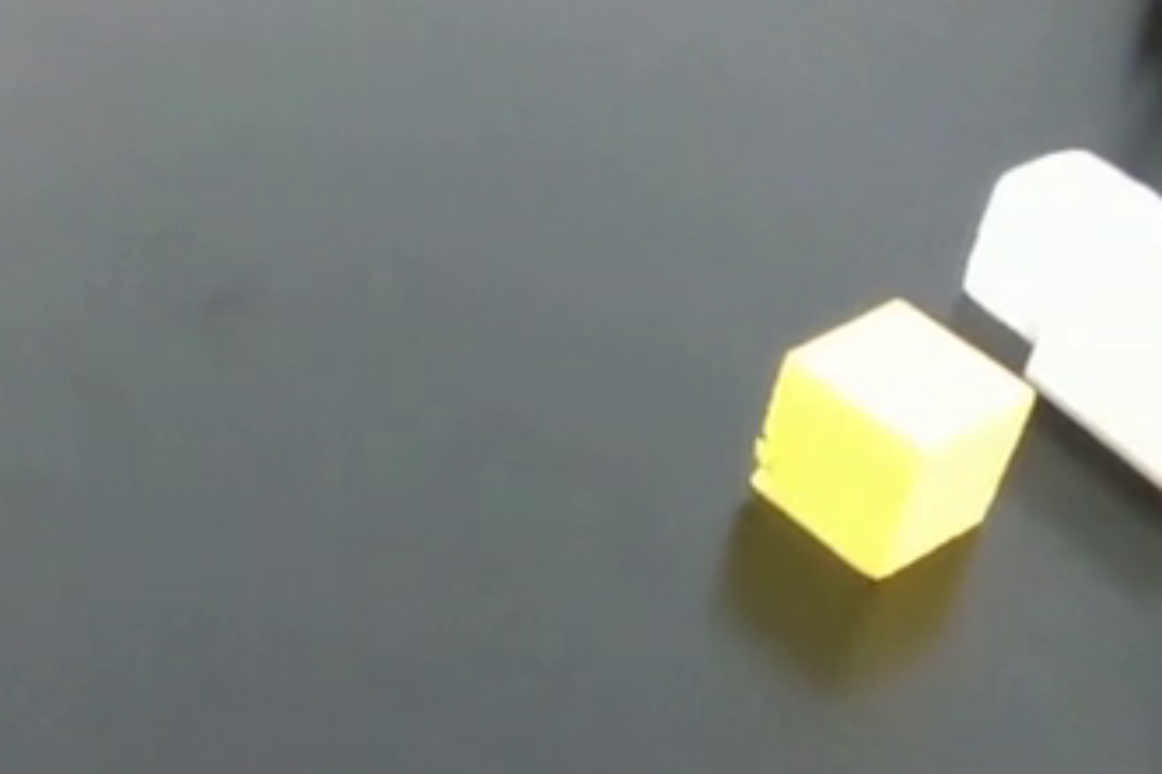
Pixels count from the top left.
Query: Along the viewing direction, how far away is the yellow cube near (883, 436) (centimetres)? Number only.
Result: 41.6
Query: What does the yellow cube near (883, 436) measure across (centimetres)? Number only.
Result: 5.3
